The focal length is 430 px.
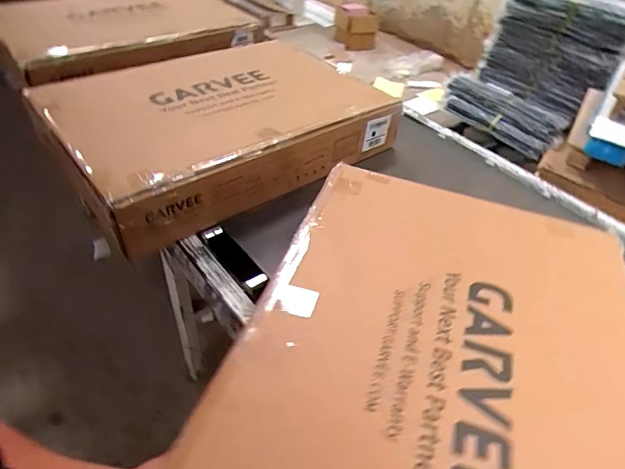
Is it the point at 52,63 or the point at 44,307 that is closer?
the point at 52,63

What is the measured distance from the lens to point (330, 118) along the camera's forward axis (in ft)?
3.906

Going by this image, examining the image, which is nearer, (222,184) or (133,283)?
(222,184)

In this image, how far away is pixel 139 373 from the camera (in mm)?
1655

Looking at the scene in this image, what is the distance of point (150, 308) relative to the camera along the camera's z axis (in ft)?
5.915

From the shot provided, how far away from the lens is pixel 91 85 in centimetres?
119.4

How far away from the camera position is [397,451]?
55.4 cm

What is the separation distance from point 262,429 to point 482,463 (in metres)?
0.283

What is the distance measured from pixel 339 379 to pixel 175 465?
0.238 meters

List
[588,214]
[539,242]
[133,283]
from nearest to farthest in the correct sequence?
[539,242] → [588,214] → [133,283]

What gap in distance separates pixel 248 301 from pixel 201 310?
0.549 metres

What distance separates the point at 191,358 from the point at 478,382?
1.217 metres

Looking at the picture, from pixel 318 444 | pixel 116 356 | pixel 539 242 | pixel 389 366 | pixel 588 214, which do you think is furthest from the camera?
pixel 116 356

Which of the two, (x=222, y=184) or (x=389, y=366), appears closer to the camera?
(x=389, y=366)

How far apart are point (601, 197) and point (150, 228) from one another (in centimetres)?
205.3

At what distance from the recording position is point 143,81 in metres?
1.195

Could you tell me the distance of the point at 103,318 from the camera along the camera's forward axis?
68.62 inches

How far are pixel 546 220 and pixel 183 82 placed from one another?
99.5cm

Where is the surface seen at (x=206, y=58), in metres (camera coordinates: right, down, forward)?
(-0.344, -0.573, 1.414)

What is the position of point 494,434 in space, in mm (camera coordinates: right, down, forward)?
(242, 266, 577)

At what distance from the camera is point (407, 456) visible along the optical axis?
54.9 centimetres

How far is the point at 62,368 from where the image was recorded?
1.603 m

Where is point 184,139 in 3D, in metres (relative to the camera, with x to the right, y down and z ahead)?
(-0.352, -0.261, 1.196)
